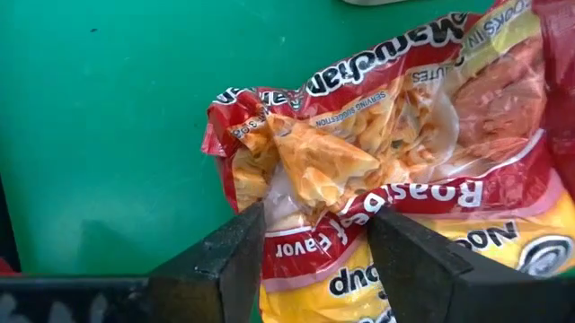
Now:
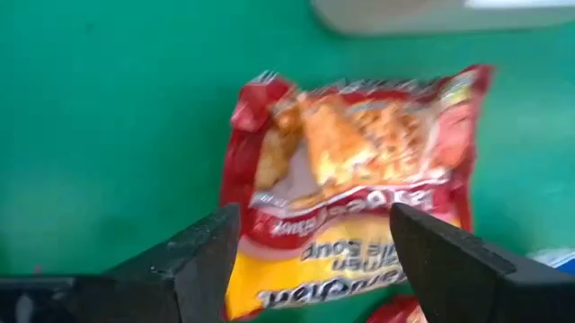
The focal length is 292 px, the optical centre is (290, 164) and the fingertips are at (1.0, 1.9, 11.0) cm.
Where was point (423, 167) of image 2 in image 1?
[446, 156]
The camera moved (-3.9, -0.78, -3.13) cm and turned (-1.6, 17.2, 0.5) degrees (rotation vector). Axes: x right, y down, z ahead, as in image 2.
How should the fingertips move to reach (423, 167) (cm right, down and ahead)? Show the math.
Same point in image 1: (446, 156)
Lens distortion: small
Without the rotation = (446, 156) rotated by (1.6, -17.2, -0.5) degrees = (346, 148)
Shift in x = 346 - 423 = -77 px
Pixels from centre = 346 - 290 = 56 px
Depth = (focal length * move right - pixels from centre * move ahead) / shift = (292 * (-3.9) - 56 * (-3.13)) / (-77) = (-1138.8 - (-175.28)) / (-77) = -963.52 / (-77) = 12.5 cm
Right of the camera = (x - centre x) * depth / focal length = (423 - 290) * 12.5 / 292 = 5.7 cm
Down from the camera = (y - centre y) * depth / focal length = (167 - 164) * 12.5 / 292 = 0.1 cm
Offset = (right, down, depth) - fingertips = (5.7, 0.1, 12.5) - (1.0, 1.9, 11.0) = (4.7, -1.8, 1.5) cm
Is that point where the fingertips would close? no
